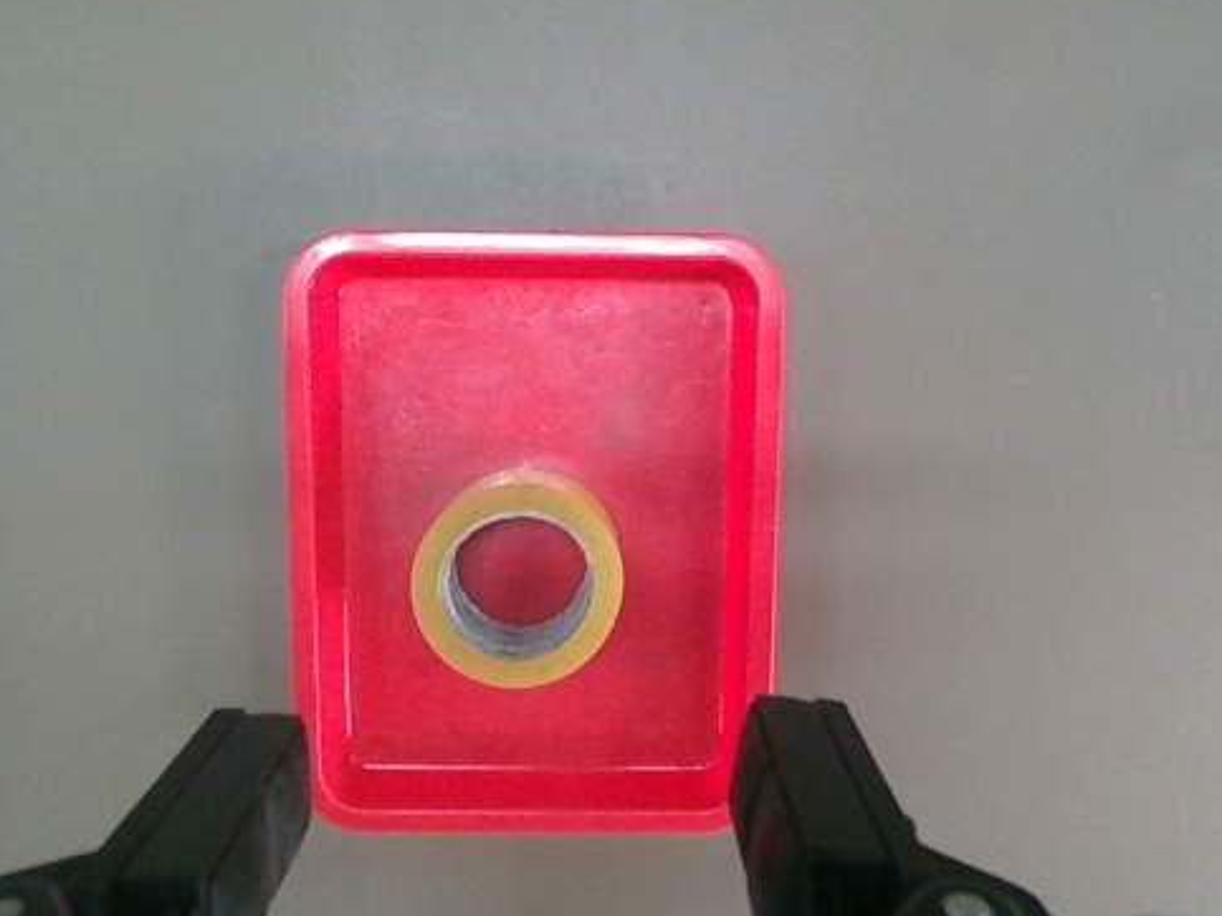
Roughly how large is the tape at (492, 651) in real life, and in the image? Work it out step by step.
Physical span ≈ 11.5 cm
Edge pixels: (516, 469), (516, 687)
Span in the image = 687 - 469 = 218 px
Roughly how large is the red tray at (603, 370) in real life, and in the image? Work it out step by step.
Physical span ≈ 33.0 cm
Edge pixels: (533, 236), (533, 828)
Span in the image = 828 - 236 = 592 px
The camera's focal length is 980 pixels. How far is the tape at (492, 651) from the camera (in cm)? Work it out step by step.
Depth = focal length * physical span / span in the image = 980 * 11.5 / 218 = 51.7 cm
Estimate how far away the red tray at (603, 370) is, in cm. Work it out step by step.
Depth = focal length * physical span / span in the image = 980 * 33.0 / 592 = 54.6 cm
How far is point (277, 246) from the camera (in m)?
0.541
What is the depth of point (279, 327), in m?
0.546
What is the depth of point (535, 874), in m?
0.584
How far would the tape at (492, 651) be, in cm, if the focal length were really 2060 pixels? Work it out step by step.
Depth = focal length * physical span / span in the image = 2060 * 11.5 / 218 = 108.7 cm
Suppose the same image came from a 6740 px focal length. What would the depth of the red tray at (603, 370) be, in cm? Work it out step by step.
Depth = focal length * physical span / span in the image = 6740 * 33.0 / 592 = 375.7 cm
